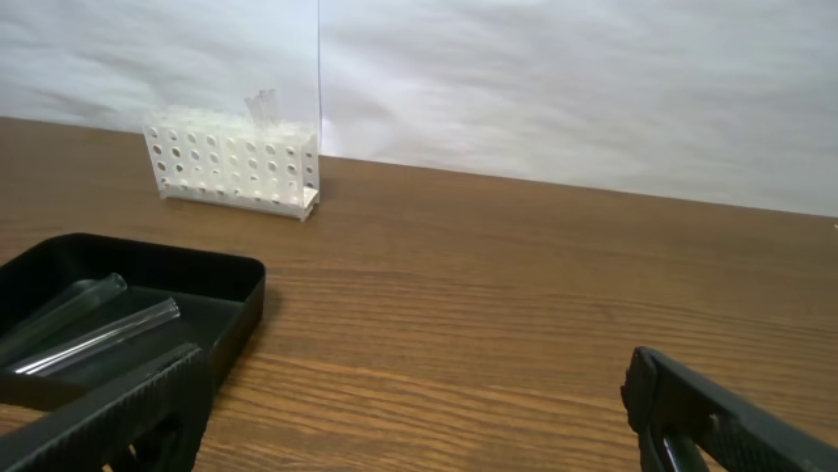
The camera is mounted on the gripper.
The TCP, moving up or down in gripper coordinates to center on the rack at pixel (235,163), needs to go 7.5 centimeters down.
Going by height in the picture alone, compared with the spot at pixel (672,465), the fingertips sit higher.
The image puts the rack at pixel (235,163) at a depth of 47.1 centimeters.
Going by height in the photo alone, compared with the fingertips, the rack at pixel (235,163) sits higher.
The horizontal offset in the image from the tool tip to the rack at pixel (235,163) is 20.8 centimeters to the left.
